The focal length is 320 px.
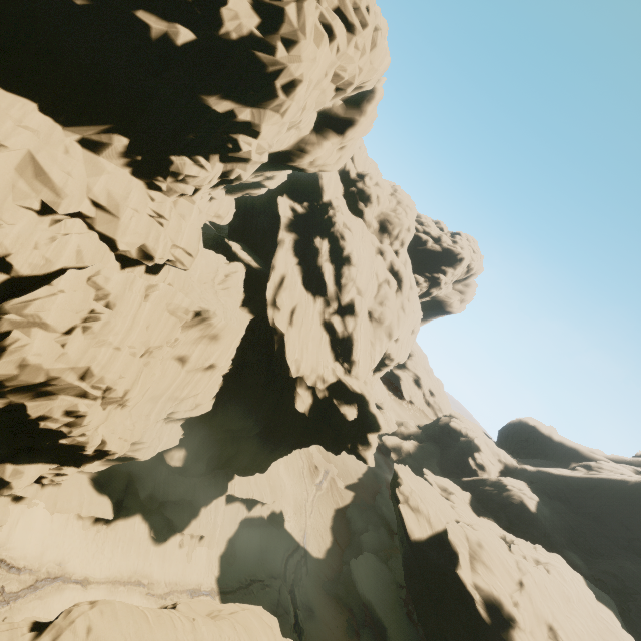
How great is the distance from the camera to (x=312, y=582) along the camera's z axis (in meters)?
41.4

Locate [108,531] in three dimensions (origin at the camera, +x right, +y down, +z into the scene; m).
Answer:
(-16.91, 16.83, 25.58)

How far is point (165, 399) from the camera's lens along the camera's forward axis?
953 inches

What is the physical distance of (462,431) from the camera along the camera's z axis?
74.4 metres

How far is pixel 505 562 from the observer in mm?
34000

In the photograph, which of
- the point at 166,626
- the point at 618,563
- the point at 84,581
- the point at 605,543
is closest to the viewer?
the point at 166,626

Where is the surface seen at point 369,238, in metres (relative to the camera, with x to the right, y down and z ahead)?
(6.65, -11.18, 43.91)

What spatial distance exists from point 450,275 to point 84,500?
198 ft

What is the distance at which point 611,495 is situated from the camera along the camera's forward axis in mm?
54469

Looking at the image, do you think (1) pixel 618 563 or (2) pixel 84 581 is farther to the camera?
(1) pixel 618 563

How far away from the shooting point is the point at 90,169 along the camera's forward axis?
588 inches

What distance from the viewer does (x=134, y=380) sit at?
1811cm

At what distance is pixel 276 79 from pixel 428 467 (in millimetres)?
70695

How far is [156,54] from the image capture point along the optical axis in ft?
46.3

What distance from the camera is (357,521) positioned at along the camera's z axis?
5259 centimetres

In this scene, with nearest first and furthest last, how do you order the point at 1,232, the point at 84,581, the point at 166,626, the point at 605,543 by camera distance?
the point at 1,232 < the point at 166,626 < the point at 84,581 < the point at 605,543

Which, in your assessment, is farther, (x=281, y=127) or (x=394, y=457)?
(x=394, y=457)

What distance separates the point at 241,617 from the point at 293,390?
16.7m

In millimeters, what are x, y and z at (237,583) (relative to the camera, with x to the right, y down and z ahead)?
(-8725, 27762, 33844)

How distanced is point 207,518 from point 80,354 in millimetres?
27163

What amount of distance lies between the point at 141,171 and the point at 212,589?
36.9m

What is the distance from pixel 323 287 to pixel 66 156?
25.0m

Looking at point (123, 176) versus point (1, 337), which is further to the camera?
point (123, 176)
